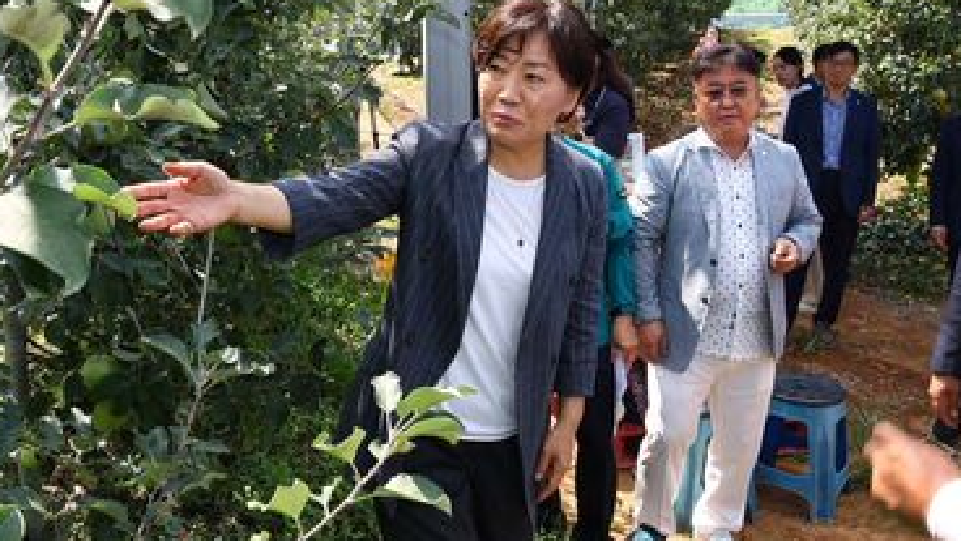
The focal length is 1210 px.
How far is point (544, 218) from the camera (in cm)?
257.8
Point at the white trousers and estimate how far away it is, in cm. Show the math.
Location: (724, 450)
Opposite edges: (669, 534), (729, 361)
Span in pixels = √((729 − 669)² + (534 − 361)²) = 183 px
Physical span ≈ 58.7 cm
Distance from the camera = focal length × physical span ÷ span in pixels = 1210 × 58.7 ÷ 183 = 388.1 cm
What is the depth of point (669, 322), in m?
3.732
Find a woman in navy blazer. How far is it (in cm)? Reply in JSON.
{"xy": [458, 309], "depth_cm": 250.9}
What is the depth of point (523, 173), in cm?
261.8
